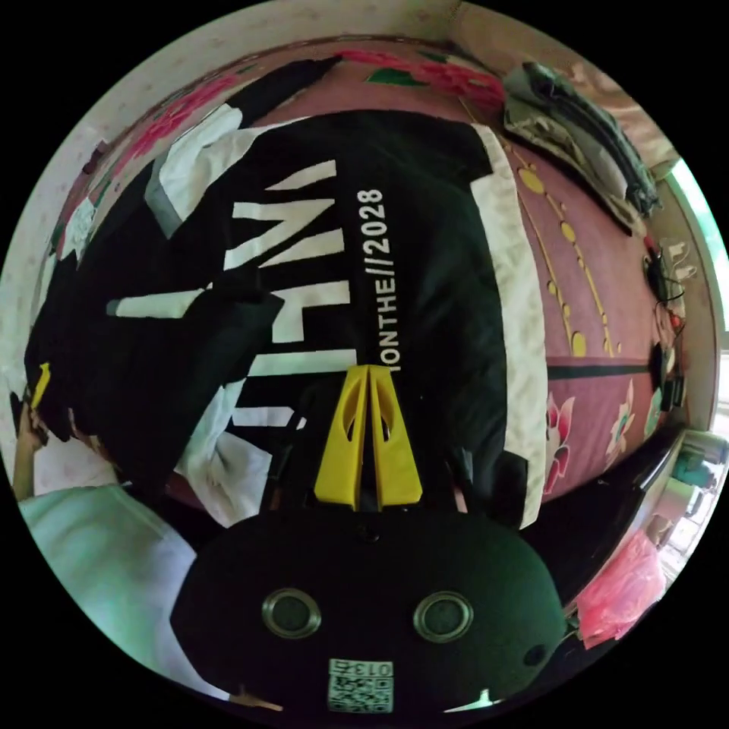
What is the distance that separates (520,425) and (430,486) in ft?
0.702

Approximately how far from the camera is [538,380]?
202 millimetres

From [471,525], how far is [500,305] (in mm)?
211

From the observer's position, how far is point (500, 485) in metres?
0.208

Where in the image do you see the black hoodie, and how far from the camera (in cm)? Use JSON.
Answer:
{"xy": [425, 250], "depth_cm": 17.6}

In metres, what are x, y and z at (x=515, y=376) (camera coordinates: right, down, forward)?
(0.163, 0.006, 0.199)

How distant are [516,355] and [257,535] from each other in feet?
0.835

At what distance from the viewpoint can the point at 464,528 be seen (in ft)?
0.146

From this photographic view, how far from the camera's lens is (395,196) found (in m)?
0.170

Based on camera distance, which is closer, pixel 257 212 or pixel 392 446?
pixel 392 446

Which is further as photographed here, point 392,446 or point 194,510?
point 194,510

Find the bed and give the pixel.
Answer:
(600, 304)

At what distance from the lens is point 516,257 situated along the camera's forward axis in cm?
18.3

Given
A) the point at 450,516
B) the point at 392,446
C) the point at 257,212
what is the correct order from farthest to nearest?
the point at 257,212 → the point at 392,446 → the point at 450,516

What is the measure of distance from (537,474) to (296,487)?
1.015 ft

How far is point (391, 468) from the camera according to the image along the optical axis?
0.069 m

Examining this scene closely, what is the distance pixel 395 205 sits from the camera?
0.171 meters

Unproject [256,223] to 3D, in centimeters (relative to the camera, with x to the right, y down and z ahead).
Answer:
(-11.4, -15.3, 17.4)

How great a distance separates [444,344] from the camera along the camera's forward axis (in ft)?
0.617
